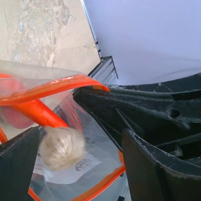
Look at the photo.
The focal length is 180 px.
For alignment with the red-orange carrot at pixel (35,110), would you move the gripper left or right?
left

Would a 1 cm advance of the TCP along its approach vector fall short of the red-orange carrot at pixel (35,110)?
Yes.

